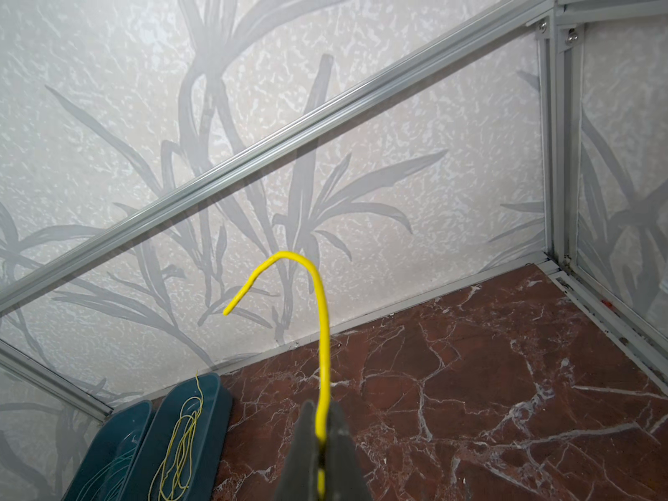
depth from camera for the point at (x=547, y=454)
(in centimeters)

35.0 cm from the camera.

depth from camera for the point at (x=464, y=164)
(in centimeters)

48.6 cm from the camera.

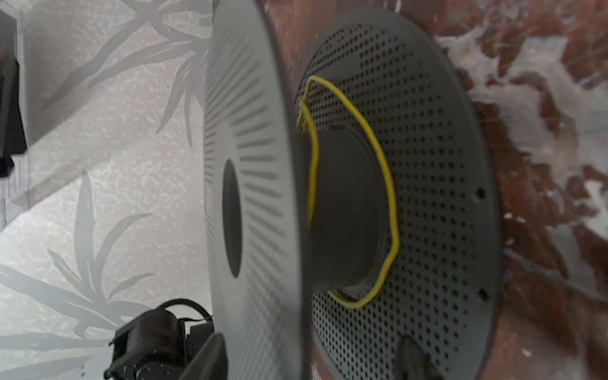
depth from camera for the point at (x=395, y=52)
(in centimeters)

14.0 cm from the camera.

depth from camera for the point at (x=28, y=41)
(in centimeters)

58.8 cm from the camera.

